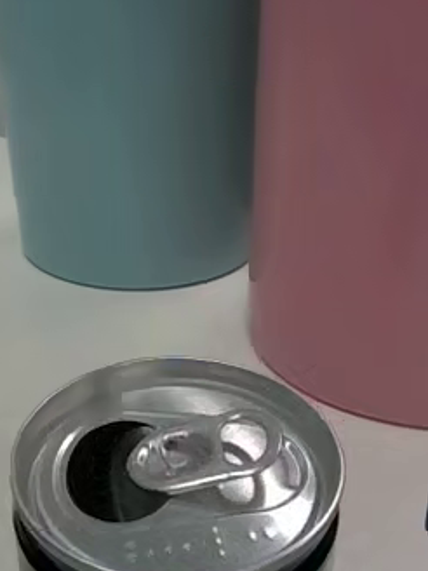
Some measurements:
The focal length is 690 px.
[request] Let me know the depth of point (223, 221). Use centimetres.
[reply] 37.5 centimetres from the camera.
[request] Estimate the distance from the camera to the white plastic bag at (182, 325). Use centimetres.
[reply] I can't tell, because I don't see any white plastic bag.
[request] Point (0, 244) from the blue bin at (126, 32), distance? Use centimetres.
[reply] They're about 17.0 centimetres apart.
